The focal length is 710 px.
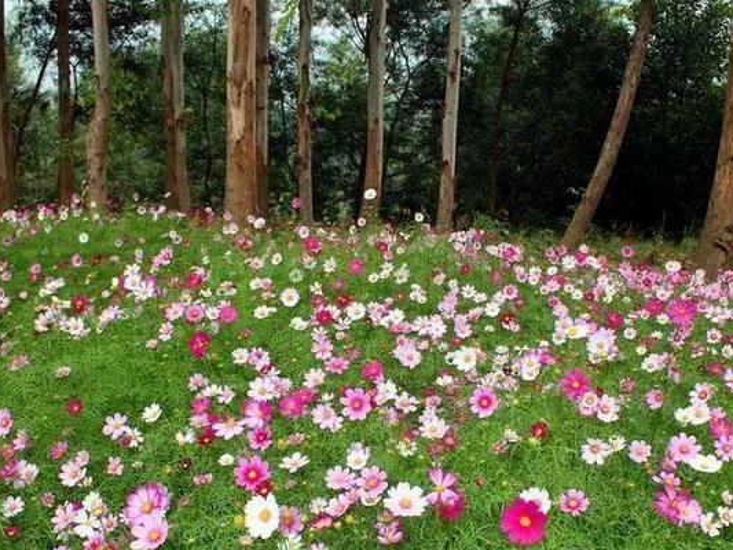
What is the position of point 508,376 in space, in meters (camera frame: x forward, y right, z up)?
(3.37, 0.67, -0.48)

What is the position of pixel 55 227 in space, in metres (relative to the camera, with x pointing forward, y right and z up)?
(6.99, -3.00, 0.46)

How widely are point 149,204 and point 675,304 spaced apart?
7.61 meters

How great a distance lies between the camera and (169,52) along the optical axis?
1350 centimetres

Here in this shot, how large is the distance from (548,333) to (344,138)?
2019cm

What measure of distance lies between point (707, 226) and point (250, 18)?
5074 millimetres

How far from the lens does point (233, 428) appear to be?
2911 mm

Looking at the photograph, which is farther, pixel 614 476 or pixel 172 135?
pixel 172 135

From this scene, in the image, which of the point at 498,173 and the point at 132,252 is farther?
the point at 498,173

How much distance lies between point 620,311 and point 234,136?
482 centimetres

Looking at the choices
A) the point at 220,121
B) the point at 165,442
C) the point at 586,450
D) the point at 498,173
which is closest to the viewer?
the point at 586,450

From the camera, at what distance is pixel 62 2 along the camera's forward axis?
15.1 m

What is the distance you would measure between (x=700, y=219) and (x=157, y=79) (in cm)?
1497

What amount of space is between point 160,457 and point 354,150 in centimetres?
2159

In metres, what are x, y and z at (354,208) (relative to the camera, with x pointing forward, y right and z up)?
(23.32, -0.40, 2.18)

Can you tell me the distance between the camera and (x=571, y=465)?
2754 mm

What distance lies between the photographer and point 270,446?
305 centimetres

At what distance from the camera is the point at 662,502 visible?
7.70 feet

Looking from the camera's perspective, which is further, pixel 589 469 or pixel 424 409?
pixel 424 409

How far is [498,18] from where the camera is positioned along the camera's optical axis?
68.7ft

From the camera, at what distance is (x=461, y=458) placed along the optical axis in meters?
2.80

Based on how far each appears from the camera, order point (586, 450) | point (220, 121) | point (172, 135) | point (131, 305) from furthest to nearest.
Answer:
point (220, 121), point (172, 135), point (131, 305), point (586, 450)

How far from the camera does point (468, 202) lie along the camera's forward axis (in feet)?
68.5
